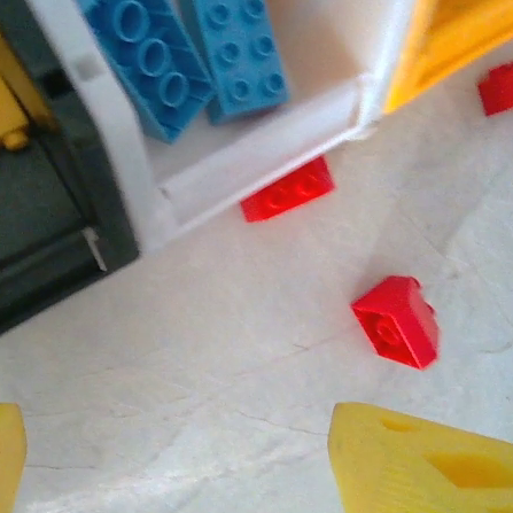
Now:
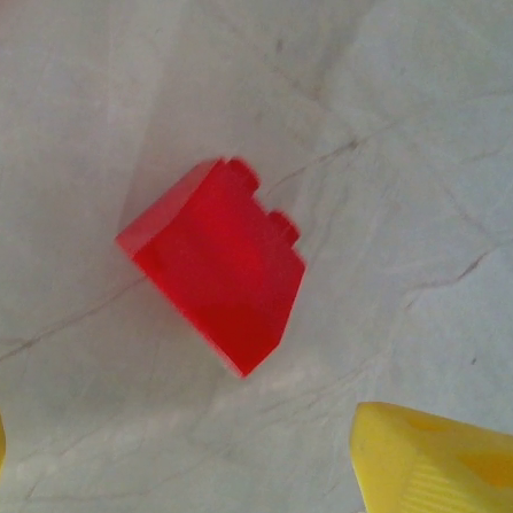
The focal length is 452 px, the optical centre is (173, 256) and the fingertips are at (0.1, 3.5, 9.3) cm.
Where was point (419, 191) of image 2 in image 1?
[484, 302]
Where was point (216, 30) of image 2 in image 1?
[402, 218]
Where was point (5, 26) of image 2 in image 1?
[323, 209]
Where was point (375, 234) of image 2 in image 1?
[462, 321]
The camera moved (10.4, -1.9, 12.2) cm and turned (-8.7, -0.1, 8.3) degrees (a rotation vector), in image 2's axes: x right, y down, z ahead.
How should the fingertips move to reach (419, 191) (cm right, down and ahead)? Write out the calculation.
In image 1: (484, 302)
Lens distortion: too large to triangulate
Depth by eye ≈ 12.4 cm
Right of the camera = (x − centre x) × depth / focal length = (419 − 173) × 12.4 / 452 = 6.7 cm
Down from the camera = (y − centre y) × depth / focal length = (191 − 256) × 12.4 / 452 = -1.8 cm
Offset = (right, down, depth) − fingertips = (6.7, -1.8, 12.4) − (0.1, 3.5, 9.3) = (6.6, -5.3, 3.1) cm
Is that point where the fingertips would close? no
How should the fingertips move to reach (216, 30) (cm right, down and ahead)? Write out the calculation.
In image 1: (402, 218)
Lens distortion: small
Without the rotation = (402, 218) rotated by (8.7, 0.1, -8.3) degrees = (397, 113)
Shift in x = 397 − 216 = 181 px
Pixels from centre = 397 − 173 = 224 px
Depth = (focal length × move right − pixels from centre × move ahead) / shift = (452 × 10.4 − 224 × 12.2) / 181 = (4700.8 − 2732.8) / 181 = 1968 / 181 = 10.9 cm
Right of the camera = (x − centre x) × depth / focal length = (216 − 173) × 10.9 / 452 = 1.0 cm
Down from the camera = (y − centre y) × depth / focal length = (30 − 256) × 10.9 / 452 = -5.5 cm
Offset = (right, down, depth) − fingertips = (1.0, -5.5, 10.9) − (0.1, 3.5, 9.3) = (0.9, -9.0, 1.6) cm
Is that point where the fingertips would close? no
